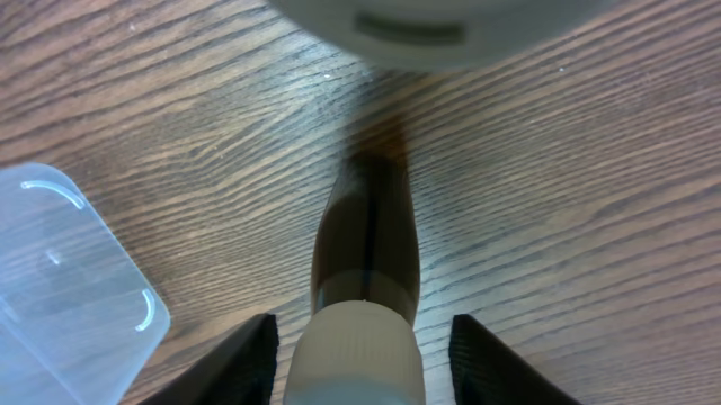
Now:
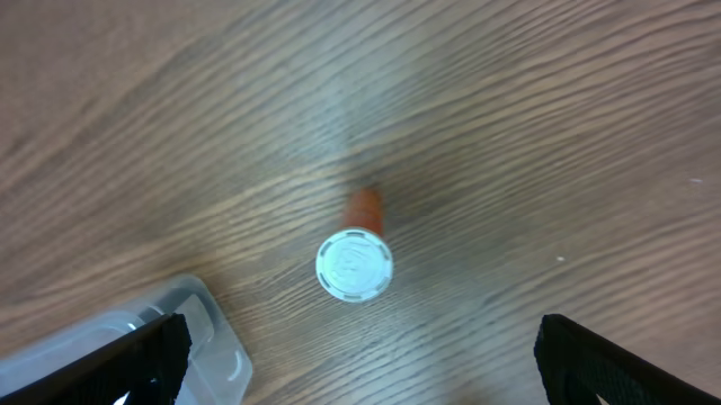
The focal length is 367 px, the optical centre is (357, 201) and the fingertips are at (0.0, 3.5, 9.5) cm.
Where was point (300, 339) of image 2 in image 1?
[268, 254]
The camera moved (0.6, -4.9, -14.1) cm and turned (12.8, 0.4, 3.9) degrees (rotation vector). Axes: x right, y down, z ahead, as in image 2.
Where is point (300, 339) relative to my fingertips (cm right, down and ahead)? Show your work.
Match in image 1: (268, 254)
Lens distortion: small
Without the rotation = (268, 254) rotated by (-12.8, -0.4, -3.9) degrees = (267, 349)
Disparity in x = 267 - 300 = -33 px
Pixels from centre = 267 - 357 = -90 px
Depth = (focal length × move right - pixels from centre × move ahead) / disparity = (367 × 0.6 - (-90) × (-14.1)) / (-33) = (220.2 - 1269) / (-33) = -1048.8 / (-33) = 31.8 cm
Right of the camera ≈ -5.0 cm
Down from the camera ≈ 12.1 cm
Offset = (right, down, depth) - fingertips = (-5.0, 12.1, 31.8) - (0.0, 3.5, 9.5) = (-5.0, 8.6, 22.3) cm
If I closed now, would that point be between the fingertips? no
